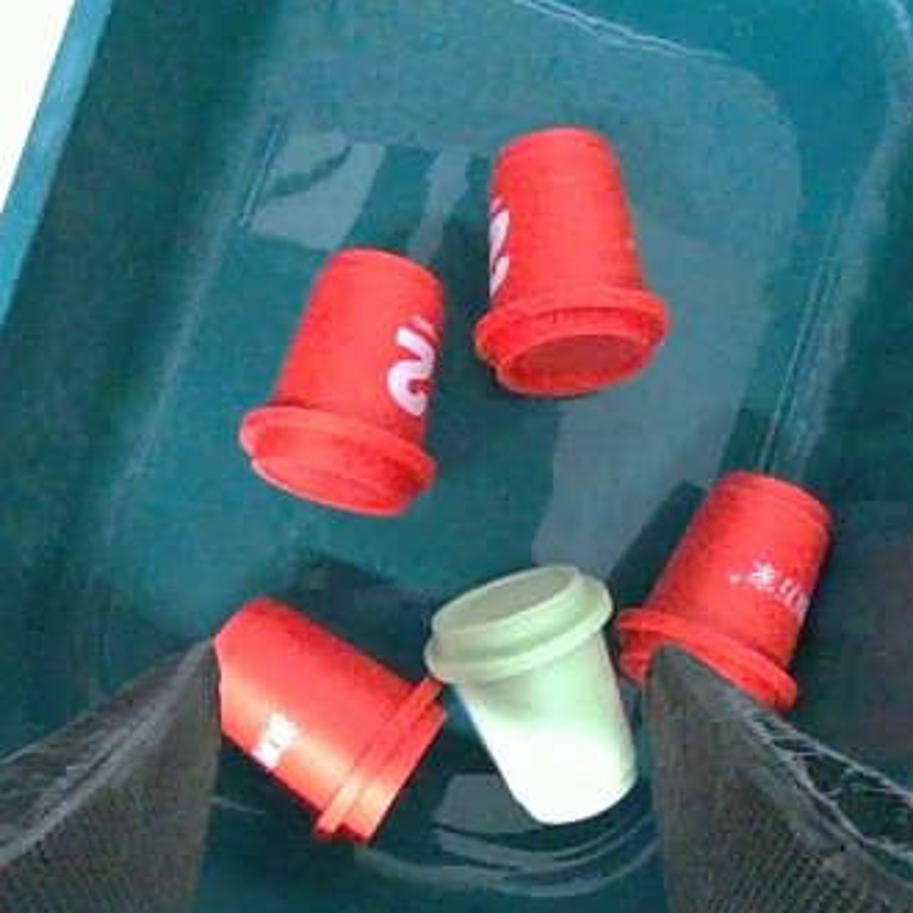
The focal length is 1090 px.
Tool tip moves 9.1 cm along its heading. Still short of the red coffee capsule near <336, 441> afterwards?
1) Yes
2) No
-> 2) No
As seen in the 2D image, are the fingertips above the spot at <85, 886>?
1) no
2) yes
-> 2) yes
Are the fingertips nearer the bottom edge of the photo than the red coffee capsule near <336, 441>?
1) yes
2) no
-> 1) yes
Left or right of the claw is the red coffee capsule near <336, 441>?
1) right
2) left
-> 2) left
